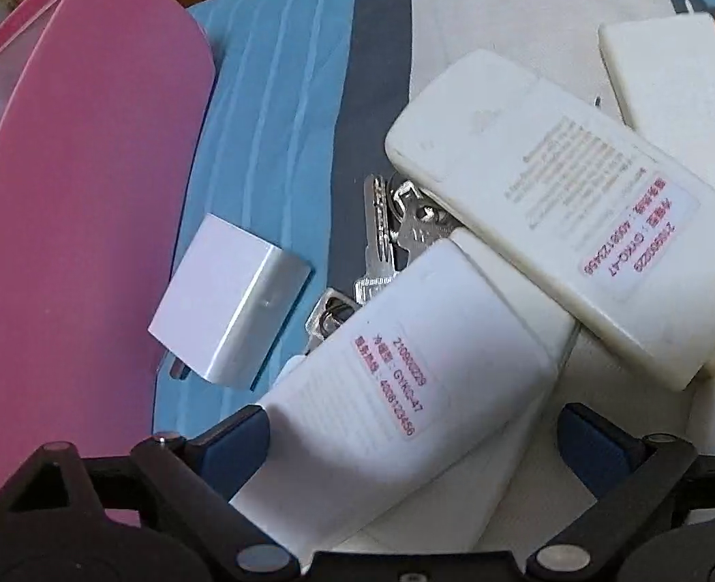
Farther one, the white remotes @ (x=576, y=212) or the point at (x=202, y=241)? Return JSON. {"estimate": "point at (x=202, y=241)"}
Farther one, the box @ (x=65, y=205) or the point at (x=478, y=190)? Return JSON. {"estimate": "box @ (x=65, y=205)"}
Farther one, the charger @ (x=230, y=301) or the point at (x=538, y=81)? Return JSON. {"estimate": "charger @ (x=230, y=301)"}
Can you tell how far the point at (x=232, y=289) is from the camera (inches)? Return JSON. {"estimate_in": 7.4}
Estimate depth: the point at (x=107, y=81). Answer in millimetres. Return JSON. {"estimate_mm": 205}
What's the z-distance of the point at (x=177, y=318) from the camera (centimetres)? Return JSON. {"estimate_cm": 19.3}
